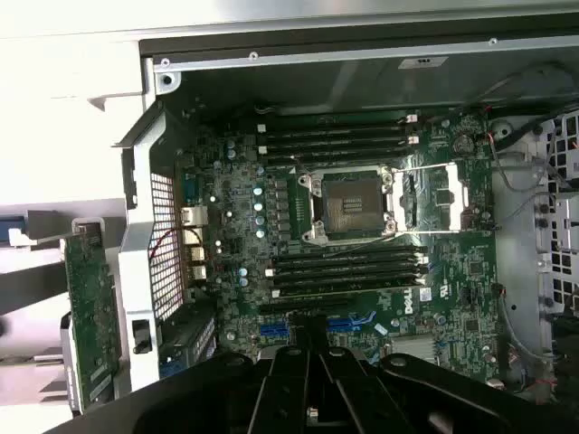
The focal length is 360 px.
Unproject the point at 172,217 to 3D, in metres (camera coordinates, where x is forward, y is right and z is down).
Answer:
(0.300, -0.098, -0.003)

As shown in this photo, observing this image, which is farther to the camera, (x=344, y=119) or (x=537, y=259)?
(x=537, y=259)

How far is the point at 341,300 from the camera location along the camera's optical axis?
0.35 metres

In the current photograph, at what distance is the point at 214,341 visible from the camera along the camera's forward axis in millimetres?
343

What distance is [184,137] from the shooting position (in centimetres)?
27.7

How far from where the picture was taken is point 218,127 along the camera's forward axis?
34.8 centimetres

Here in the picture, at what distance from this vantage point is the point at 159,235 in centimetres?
26.4

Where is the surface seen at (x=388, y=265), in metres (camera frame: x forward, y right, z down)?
(0.353, 0.099, 0.044)

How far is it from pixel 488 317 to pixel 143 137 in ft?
1.17

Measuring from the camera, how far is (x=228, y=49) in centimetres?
20.1

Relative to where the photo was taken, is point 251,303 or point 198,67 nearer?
point 198,67

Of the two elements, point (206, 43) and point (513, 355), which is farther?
point (513, 355)

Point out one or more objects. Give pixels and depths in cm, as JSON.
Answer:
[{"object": "motherboard", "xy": [235, 207], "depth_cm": 35.1}, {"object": "gpu", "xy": [90, 312], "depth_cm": 30.8}, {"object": "open processor socket", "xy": [352, 203], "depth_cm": 35.2}]

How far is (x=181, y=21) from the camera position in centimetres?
19.5

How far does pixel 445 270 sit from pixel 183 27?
0.31 metres

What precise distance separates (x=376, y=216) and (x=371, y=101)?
10.9cm

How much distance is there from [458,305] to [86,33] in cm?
37.9

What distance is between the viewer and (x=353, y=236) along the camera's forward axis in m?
0.35
